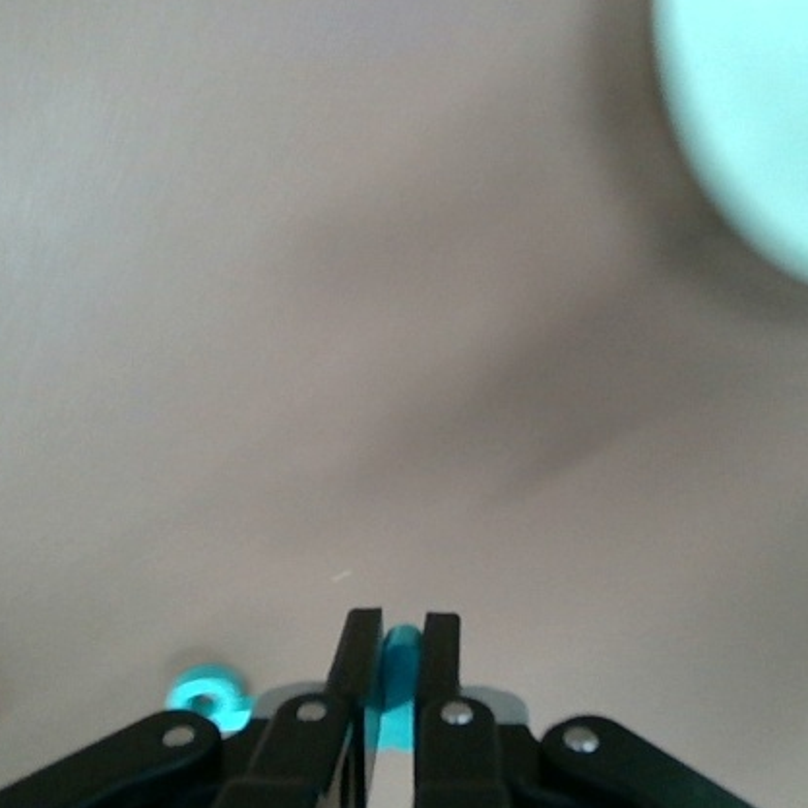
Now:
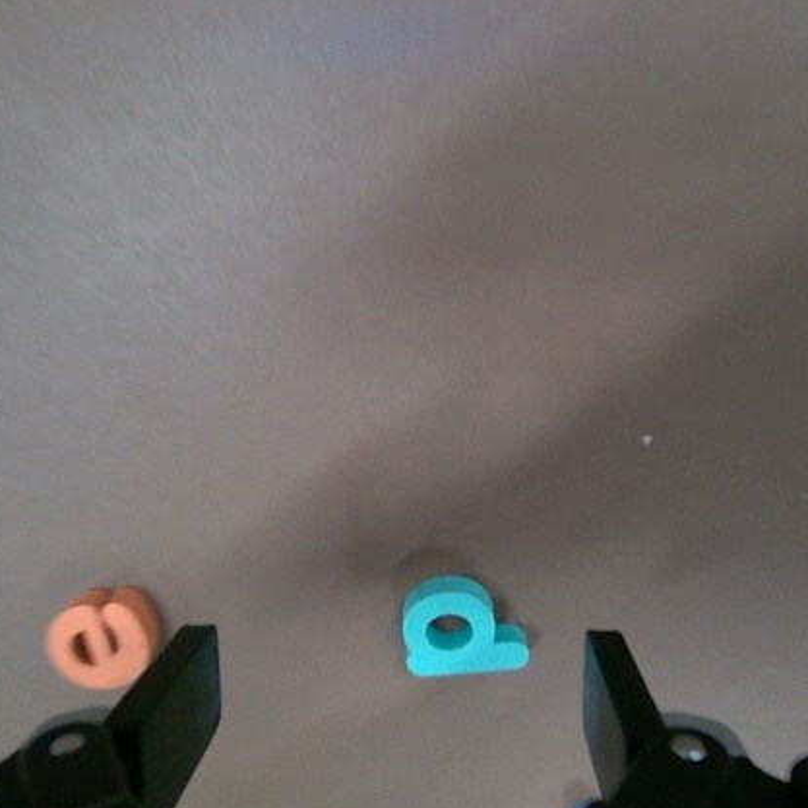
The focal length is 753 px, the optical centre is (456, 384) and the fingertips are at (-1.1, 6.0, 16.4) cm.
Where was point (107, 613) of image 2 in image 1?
out of view
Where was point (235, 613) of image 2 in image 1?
[48, 698]
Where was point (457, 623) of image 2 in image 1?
[208, 699]
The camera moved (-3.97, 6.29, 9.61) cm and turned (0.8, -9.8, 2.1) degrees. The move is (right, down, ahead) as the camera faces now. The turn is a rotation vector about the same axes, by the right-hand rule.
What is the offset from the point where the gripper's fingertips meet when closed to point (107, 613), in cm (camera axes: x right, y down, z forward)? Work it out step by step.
Match in image 1: out of view, so can't triangulate
Depth ≈ 18.8 cm
Right of the camera = (x - centre x) × depth / focal length = (107 - 456) × 18.8 / 753 = -8.7 cm
Down from the camera = (y - centre y) × depth / focal length = (613 - 384) × 18.8 / 753 = 5.7 cm
Offset = (right, down, depth) - fingertips = (-8.7, 5.7, 18.8) - (-1.1, 6.0, 16.4) = (-7.6, -0.3, 2.4) cm
If I closed now, would that point be between the fingertips? no
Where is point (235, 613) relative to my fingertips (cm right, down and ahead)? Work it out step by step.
Match in image 1: (48, 698)
Lens distortion: small
Without the rotation = (48, 698) rotated by (-0.8, 9.8, -2.1) degrees = (211, 699)
Shift in y = 699 - 613 = 86 px
Pixels from centre = 699 - 384 = 315 px
Depth = (focal length × move down - pixels from centre × move ahead) / shift = (753 × 6.29 - 315 × 9.61) / 86 = (4736.37 - 3027.15) / 86 = 1709.22 / 86 = 19.9 cm
Right of the camera = (x - centre x) × depth / focal length = (235 - 456) × 19.9 / 753 = -5.8 cm
Down from the camera = (y - centre y) × depth / focal length = (613 - 384) × 19.9 / 753 = 6.1 cm
Offset = (right, down, depth) - fingertips = (-5.8, 6.1, 19.9) - (-1.1, 6.0, 16.4) = (-4.7, 0.1, 3.5) cm
If I closed now, would that point be between the fingertips? no
